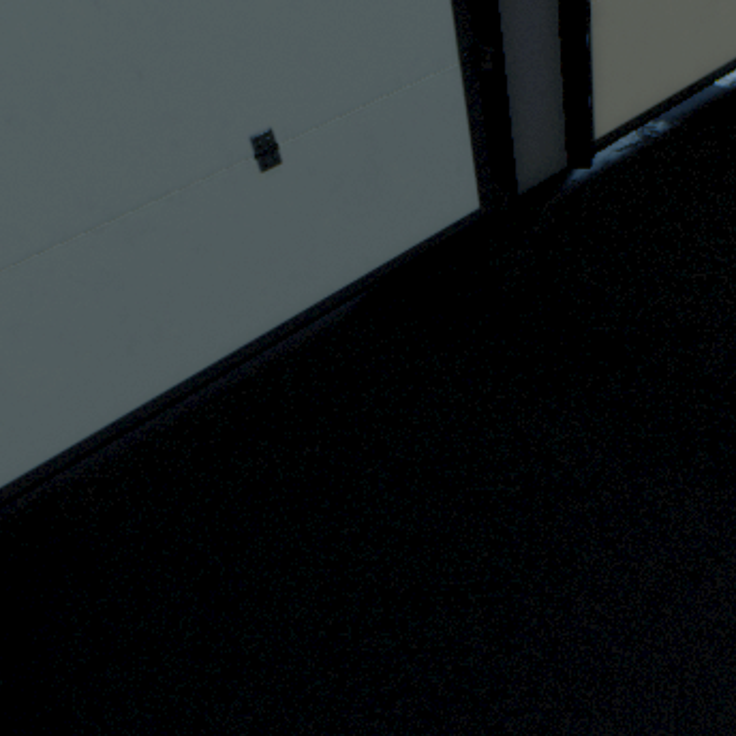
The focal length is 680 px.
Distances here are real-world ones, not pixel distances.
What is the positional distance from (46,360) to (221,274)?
0.47 metres

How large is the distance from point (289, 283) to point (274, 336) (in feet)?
0.52

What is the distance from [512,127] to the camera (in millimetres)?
2268

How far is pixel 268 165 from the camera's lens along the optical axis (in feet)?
5.76

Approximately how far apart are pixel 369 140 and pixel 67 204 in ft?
2.71

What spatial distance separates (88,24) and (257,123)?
0.43 metres

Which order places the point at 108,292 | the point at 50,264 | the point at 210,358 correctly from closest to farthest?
the point at 50,264 < the point at 108,292 < the point at 210,358

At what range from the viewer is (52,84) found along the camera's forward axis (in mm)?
1403

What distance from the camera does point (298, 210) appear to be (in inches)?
73.1

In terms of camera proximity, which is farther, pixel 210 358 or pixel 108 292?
pixel 210 358

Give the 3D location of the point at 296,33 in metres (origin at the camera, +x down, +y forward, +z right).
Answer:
(-0.82, 1.68, -0.17)

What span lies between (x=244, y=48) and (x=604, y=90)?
56.4 inches

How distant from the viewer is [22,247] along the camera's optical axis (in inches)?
58.2

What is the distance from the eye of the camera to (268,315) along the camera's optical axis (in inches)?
75.6

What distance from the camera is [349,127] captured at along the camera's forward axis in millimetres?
1862

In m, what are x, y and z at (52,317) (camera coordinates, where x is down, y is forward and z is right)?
(-0.12, 1.57, -0.72)

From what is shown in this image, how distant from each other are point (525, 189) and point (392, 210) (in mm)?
623

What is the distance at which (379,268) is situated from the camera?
2104 mm

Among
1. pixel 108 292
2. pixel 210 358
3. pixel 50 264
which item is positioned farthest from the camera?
pixel 210 358

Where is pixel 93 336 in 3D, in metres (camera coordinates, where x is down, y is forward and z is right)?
(-0.08, 1.64, -0.65)

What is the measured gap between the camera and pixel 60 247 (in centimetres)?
152

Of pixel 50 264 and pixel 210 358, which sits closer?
pixel 50 264
